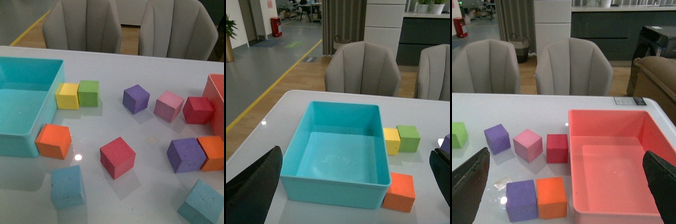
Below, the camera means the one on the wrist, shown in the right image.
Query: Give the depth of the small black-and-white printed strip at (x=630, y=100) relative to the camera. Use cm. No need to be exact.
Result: The small black-and-white printed strip at (x=630, y=100) sits about 87 cm away.
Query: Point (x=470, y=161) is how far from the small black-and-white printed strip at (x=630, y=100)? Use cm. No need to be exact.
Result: Roughly 86 cm in a straight line.
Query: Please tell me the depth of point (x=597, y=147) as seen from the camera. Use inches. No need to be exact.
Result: It's 23 in away.
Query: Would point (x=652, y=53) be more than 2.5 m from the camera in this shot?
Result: No.
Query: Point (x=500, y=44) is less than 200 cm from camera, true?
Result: Yes.
